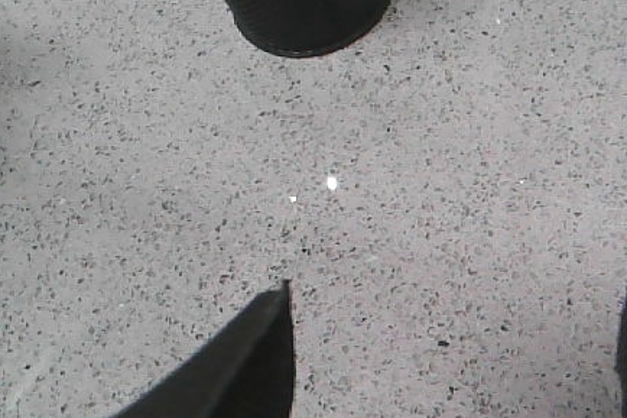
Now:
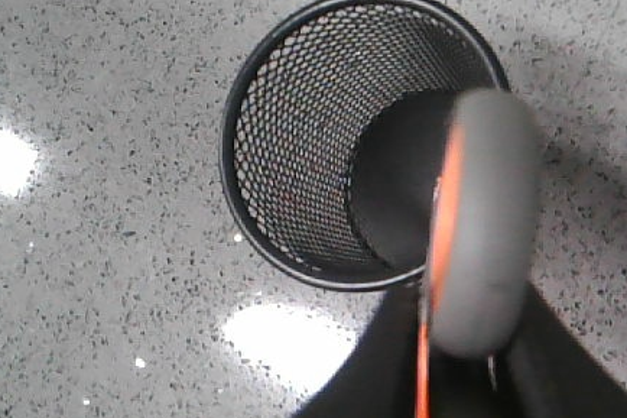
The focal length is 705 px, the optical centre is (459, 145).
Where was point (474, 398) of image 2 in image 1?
moved
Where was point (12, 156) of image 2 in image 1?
out of view
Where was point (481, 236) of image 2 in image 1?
out of view
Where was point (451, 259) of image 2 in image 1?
moved
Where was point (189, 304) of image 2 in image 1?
[97, 120]
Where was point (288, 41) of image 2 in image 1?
out of view
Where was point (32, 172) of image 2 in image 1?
out of view
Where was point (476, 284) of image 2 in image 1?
moved
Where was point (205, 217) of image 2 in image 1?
[108, 54]
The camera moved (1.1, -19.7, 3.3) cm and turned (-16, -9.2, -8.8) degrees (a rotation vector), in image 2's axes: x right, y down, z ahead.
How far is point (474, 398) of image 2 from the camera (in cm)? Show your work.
Same point in image 1: it moved, so can't triangulate
Depth by eye ~ 9.0 cm
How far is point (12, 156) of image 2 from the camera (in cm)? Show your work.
Same point in image 1: out of view, so can't triangulate
Depth by eye ~ 34.1 cm
